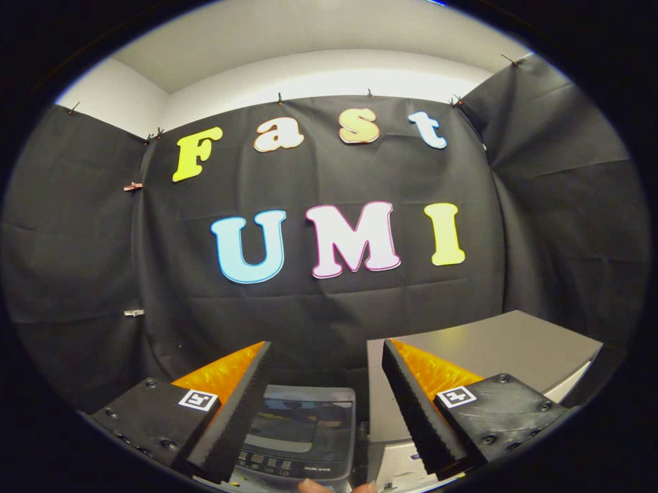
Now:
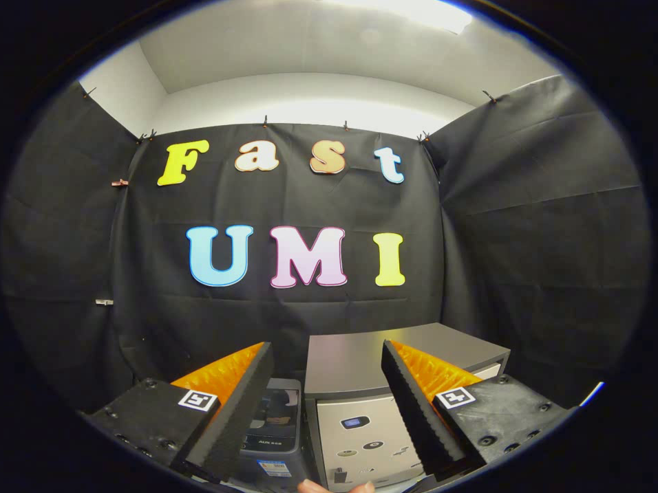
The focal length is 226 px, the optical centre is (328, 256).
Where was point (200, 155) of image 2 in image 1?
[214, 142]
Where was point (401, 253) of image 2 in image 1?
[458, 225]
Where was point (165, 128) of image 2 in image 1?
[172, 124]
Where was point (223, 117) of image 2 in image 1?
[231, 104]
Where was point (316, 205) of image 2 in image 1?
[355, 179]
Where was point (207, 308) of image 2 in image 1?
[244, 308]
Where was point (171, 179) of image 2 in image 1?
[186, 173]
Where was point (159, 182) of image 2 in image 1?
[174, 178]
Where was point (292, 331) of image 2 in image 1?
[343, 326]
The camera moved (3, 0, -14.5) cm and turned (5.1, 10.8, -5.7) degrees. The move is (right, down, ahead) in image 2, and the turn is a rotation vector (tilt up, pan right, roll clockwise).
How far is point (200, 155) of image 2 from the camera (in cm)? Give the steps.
Match in image 1: (214, 142)
Lens distortion: too large to triangulate
Depth by eye ≈ 101.4 cm
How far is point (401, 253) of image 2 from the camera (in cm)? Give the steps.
Match in image 1: (458, 225)
Lens distortion: too large to triangulate
Depth by eye ≈ 109.7 cm
